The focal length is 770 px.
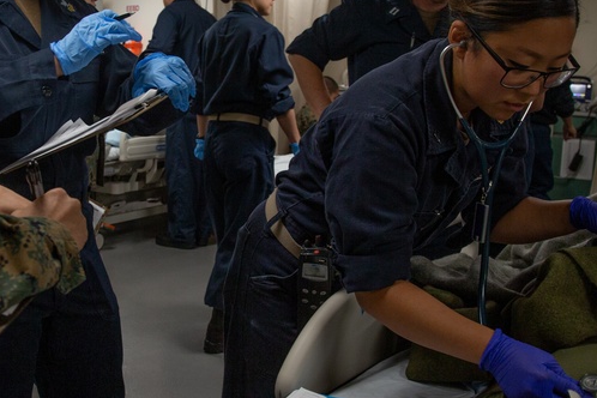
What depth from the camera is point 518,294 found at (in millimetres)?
1882

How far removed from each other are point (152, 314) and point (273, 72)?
4.83 ft

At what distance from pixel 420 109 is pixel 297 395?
0.62 meters

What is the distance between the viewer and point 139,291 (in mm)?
4586

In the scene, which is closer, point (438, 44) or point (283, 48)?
point (438, 44)

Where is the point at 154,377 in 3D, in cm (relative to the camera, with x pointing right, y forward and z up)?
(-65, 341, -80)

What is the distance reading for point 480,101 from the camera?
161cm

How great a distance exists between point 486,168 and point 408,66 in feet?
0.91

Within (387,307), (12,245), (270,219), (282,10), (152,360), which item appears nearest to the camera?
(12,245)

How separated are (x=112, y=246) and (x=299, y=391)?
14.1ft

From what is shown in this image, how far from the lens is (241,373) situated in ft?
6.23

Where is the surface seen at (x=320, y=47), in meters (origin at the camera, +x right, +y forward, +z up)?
(0.09, 3.19, 0.62)

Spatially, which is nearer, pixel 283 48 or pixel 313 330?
pixel 313 330

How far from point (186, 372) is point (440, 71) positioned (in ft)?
7.53

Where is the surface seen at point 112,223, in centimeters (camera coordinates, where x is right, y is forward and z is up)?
(-147, 595, -19)

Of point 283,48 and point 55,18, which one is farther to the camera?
point 283,48

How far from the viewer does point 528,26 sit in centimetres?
148

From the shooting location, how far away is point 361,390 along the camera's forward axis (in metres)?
1.75

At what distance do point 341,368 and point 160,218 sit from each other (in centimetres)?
501

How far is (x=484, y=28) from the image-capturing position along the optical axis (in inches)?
60.3

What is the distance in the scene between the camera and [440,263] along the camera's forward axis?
82.0 inches

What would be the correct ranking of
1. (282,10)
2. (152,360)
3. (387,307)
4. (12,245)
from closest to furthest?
(12,245), (387,307), (152,360), (282,10)

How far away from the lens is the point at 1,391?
166 centimetres
